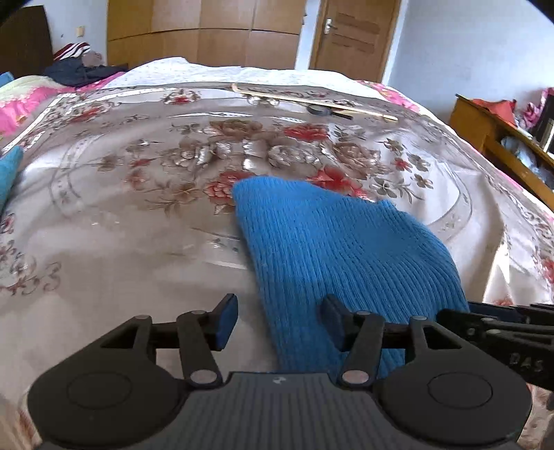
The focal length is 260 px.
line length pixel (461, 325) to the silvery-cream bedspread at (121, 215) (cm) ... 31
the wardrobe at (200, 31) depth (from camera) (cm) ... 150
deeper object, the silvery-cream bedspread at (121, 215) vs pixel (339, 31) ... pixel (339, 31)
line length the wardrobe at (200, 31) to the sweater at (339, 242) (cm) ... 224
the sweater at (339, 242) distance to camera (cm) ... 20
range pixel (417, 150) to pixel (58, 271) (cm) ... 59
pixel (355, 153) camera depth (cm) ... 41
